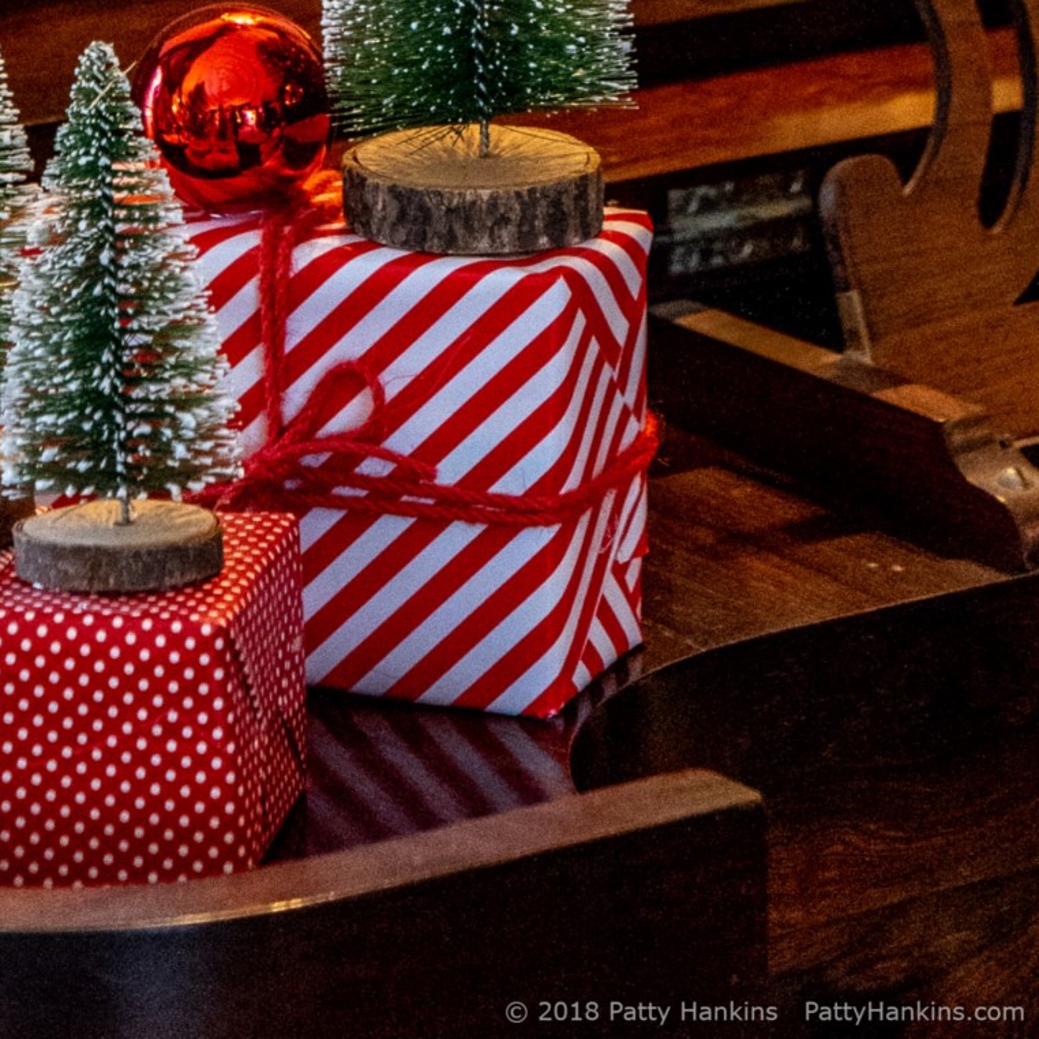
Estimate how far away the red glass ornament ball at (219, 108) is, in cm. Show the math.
Opposite edges: (230, 3), (230, 212)
True size ≈ 6.2 cm
Size in pixels = 212 - 3 = 209 px
Focal length ≈ 5570 px
Distance = focal length · true size / size in pixels = 5570 · 6.2 / 209 = 165.2 cm
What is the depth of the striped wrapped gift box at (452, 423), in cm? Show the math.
Opposite edges: (331, 193), (331, 688)
True size ≈ 14.6 cm
Size in pixels = 688 - 193 = 495 px
Distance = focal length · true size / size in pixels = 5570 · 14.6 / 495 = 164.3 cm
